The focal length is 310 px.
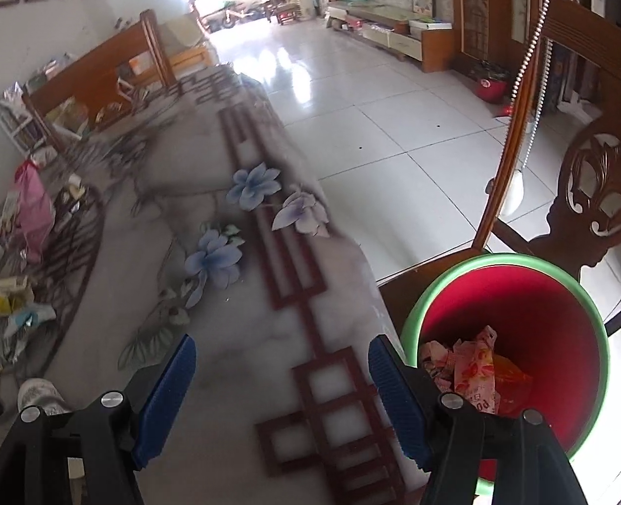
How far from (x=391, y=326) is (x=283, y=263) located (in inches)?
3.72

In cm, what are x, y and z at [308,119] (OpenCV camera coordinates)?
(0.0, -84.3, 179.7)

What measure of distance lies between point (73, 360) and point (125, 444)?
0.25m

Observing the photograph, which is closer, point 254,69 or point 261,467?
point 261,467

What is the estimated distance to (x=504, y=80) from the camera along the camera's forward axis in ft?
4.90

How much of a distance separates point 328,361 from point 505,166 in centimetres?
48.4

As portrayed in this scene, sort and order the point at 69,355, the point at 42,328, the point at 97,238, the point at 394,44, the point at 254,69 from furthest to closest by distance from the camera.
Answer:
the point at 254,69
the point at 394,44
the point at 97,238
the point at 42,328
the point at 69,355

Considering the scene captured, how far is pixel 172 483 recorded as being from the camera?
5.68 inches

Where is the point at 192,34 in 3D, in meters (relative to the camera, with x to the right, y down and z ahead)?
(-1.178, -2.334, 2.430)

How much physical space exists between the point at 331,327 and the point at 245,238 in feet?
0.36

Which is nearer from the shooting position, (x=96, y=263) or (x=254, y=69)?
(x=96, y=263)

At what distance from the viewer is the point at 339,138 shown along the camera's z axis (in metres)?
1.61

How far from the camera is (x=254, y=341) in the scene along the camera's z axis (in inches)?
7.91

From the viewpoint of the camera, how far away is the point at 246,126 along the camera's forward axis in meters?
0.37

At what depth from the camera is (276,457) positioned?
152 millimetres

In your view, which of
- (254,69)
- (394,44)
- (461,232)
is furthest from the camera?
(254,69)

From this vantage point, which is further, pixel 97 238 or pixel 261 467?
pixel 97 238

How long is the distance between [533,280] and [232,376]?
13.00 inches

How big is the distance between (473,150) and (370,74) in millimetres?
1165

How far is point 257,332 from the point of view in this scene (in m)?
0.20

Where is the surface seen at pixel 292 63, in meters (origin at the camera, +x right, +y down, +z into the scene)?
(-0.131, -1.815, 2.509)

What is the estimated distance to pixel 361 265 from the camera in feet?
0.78

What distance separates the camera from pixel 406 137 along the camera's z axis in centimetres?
152.9
